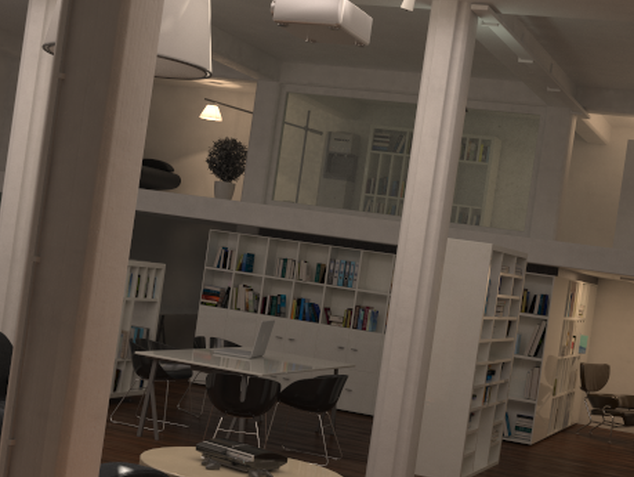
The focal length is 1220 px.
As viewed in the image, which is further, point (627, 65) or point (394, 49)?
point (394, 49)

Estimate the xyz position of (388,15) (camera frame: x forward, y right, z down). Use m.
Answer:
(15.06, 0.88, -2.72)

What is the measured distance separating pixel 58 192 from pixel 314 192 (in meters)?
13.4

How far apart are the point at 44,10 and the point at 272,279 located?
22.6 feet

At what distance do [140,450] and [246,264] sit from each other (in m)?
6.73

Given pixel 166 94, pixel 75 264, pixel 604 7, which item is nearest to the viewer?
pixel 75 264

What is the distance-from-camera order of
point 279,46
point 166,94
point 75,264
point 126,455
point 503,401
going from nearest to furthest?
point 75,264
point 126,455
point 503,401
point 279,46
point 166,94

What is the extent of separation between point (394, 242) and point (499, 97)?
9.10 ft

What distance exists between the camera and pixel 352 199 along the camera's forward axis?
63.9 ft

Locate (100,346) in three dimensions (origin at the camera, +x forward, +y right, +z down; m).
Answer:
(6.42, -1.13, 0.56)

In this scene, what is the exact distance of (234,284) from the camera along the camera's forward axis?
63.8 feet

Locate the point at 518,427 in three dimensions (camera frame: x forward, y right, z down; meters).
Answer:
(17.95, 2.98, 2.79)

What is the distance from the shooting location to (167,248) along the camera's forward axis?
24833 millimetres

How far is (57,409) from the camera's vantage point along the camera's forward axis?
6.25m

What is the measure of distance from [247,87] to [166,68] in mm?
13548

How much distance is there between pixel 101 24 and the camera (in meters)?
6.30

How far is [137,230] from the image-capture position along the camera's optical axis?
25109mm

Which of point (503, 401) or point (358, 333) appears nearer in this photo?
point (503, 401)

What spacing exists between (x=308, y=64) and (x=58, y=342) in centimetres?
1387

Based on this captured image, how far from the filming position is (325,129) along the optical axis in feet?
64.6

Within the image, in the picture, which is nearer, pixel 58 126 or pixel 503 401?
pixel 58 126

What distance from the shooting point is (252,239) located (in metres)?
19.7

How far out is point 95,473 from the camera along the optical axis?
6.54m
